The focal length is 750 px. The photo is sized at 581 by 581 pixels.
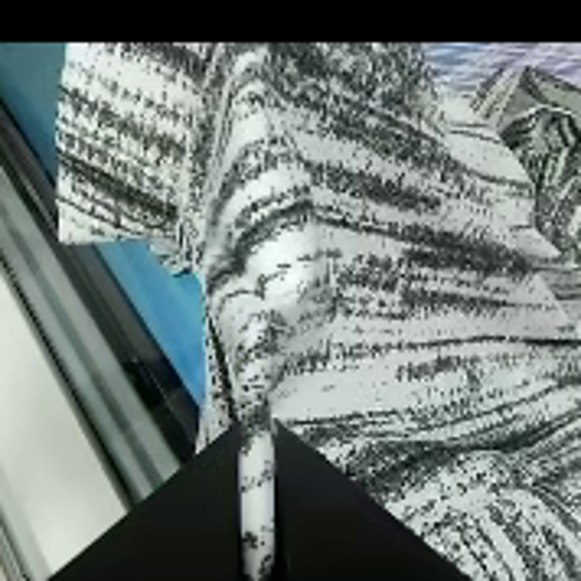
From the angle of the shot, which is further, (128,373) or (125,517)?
(128,373)

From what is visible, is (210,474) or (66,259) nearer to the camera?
(210,474)

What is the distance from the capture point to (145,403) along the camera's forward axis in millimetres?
500

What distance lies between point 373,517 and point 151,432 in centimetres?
40.0

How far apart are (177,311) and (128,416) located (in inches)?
3.18

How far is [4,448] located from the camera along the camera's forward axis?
513 millimetres

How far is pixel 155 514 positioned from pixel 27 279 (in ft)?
1.678

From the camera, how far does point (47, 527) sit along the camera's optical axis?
0.100m

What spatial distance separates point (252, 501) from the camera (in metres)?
0.123

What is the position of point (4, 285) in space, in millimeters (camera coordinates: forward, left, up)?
(583, 225, 4)

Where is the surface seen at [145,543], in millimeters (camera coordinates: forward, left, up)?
(99, 20, -34)

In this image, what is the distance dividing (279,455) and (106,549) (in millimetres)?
42

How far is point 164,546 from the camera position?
0.320 feet

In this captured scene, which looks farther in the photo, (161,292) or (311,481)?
(161,292)

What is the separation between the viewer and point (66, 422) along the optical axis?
0.509m

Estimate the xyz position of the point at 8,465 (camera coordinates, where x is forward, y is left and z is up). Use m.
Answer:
(0.506, 0.197, -0.121)

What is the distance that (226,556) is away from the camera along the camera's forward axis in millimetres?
115

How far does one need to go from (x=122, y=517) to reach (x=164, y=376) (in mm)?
406

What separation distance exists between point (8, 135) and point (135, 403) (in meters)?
0.298

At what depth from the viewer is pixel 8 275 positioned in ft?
1.929

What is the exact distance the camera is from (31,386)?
532 mm
